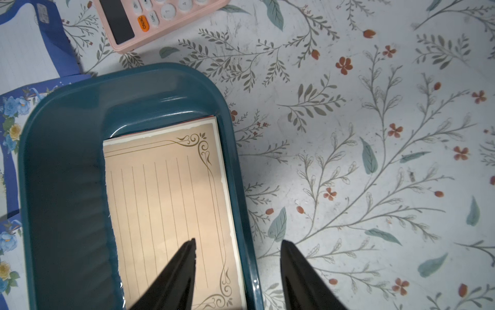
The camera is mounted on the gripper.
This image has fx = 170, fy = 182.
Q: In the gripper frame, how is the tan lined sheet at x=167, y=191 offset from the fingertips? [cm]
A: Left by 7.7cm, down by 2.7cm, forward by 8.2cm.
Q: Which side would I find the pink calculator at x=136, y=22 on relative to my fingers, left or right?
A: Left.
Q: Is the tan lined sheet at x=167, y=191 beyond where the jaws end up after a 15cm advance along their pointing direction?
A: Nope.
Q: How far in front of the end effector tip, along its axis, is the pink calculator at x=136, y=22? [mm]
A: 159mm.
